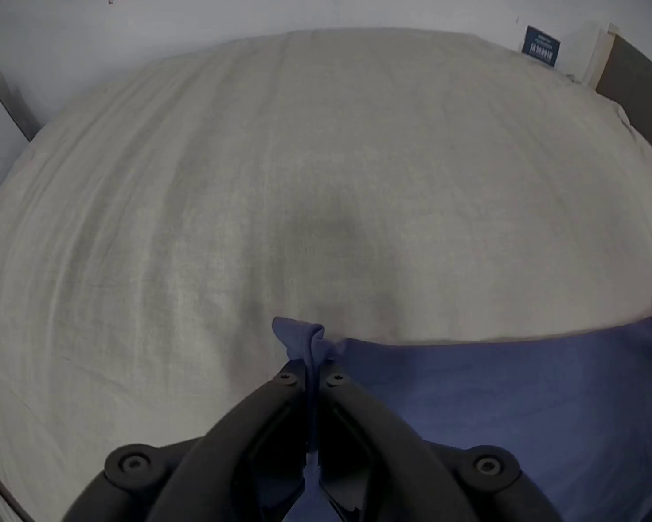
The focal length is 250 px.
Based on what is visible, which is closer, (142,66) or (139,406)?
(139,406)

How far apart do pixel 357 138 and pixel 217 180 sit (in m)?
0.121

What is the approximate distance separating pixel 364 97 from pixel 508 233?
0.196m

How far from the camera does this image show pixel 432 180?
175 mm

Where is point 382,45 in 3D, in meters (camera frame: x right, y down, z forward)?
(0.108, -0.388, 0.337)

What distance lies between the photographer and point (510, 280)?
140 mm

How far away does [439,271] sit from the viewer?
0.144m

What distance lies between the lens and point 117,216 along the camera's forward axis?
0.171m

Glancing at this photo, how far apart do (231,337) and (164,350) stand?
4.6 cm

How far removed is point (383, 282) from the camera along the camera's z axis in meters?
0.142

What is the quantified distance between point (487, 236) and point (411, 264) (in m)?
0.066

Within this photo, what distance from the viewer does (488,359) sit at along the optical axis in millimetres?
117

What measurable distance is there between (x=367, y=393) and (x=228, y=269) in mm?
108

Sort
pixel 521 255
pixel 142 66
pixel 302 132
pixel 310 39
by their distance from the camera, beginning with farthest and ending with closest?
pixel 142 66 → pixel 310 39 → pixel 302 132 → pixel 521 255

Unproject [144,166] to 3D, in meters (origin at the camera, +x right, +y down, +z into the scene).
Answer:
(-0.184, -0.096, 0.199)

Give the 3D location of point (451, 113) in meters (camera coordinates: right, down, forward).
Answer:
(0.138, -0.157, 0.219)

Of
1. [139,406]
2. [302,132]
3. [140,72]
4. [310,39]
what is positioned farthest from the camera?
[140,72]

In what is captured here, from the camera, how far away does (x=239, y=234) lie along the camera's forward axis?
0.157 metres

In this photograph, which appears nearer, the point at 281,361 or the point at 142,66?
the point at 281,361

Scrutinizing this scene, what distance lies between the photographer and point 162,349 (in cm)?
12.5

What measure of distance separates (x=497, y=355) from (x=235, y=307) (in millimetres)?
155

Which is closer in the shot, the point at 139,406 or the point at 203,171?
the point at 139,406

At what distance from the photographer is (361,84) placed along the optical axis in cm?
24.6
